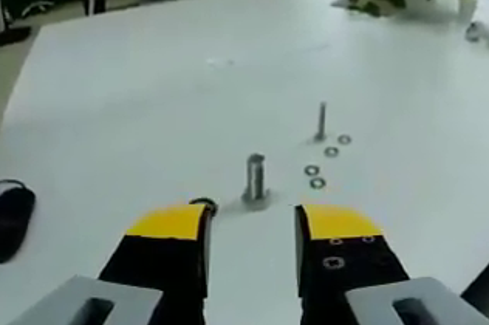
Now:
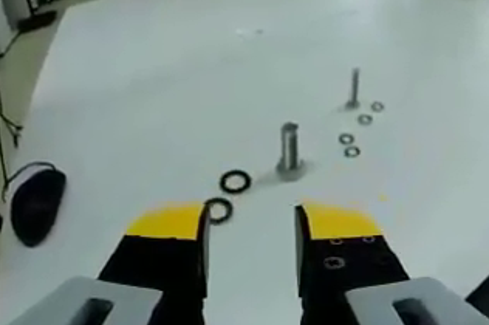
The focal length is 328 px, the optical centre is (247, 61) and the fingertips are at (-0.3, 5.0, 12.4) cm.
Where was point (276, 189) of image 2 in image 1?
[242, 218]
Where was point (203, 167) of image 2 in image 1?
[174, 192]
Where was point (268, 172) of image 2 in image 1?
[234, 201]
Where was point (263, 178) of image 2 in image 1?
[229, 207]
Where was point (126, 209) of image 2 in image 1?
[98, 229]
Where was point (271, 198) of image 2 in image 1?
[238, 226]
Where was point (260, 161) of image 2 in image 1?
[226, 190]
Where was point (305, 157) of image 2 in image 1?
[271, 187]
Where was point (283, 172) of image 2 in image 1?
[249, 202]
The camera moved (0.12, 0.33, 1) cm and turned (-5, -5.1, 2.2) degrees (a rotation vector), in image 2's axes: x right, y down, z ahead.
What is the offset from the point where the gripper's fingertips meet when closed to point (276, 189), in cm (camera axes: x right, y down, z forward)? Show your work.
In image 1: (242, 218)
Lens distortion: too large to triangulate
Estimated depth: about 33.7 cm
Right of the camera: about 3.1 cm
Down from the camera: about 13.9 cm
From the fingertips = (right, down, depth) - fingertips = (3.1, 13.9, 33.7) - (-0.3, 5.0, 12.4) = (3.4, 8.9, 21.3) cm
Between the fingers? no
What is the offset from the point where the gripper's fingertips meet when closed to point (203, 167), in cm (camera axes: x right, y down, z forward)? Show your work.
In image 1: (174, 192)
Lens distortion: too large to triangulate
Estimated depth: about 37.5 cm
Right of the camera: about -5.3 cm
Down from the camera: about 12.7 cm
From the fingertips = (right, down, depth) - fingertips = (-5.3, 12.7, 37.5) - (-0.3, 5.0, 12.4) = (-5.0, 7.7, 25.1) cm
Between the fingers? no
